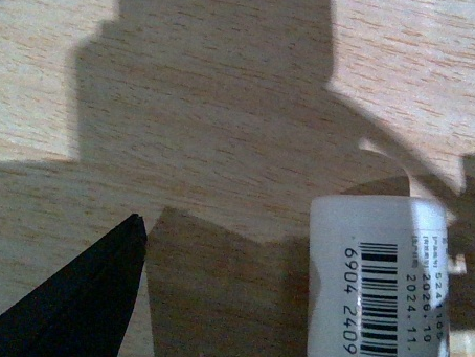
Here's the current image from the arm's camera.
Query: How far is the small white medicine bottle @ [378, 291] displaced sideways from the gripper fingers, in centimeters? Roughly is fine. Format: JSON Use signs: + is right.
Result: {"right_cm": 1}
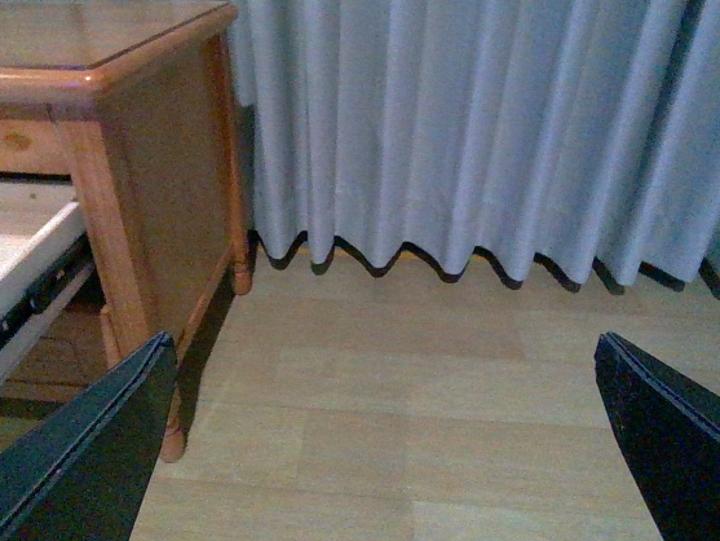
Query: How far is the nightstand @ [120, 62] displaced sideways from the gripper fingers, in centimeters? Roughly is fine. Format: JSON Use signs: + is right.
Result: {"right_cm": -19}
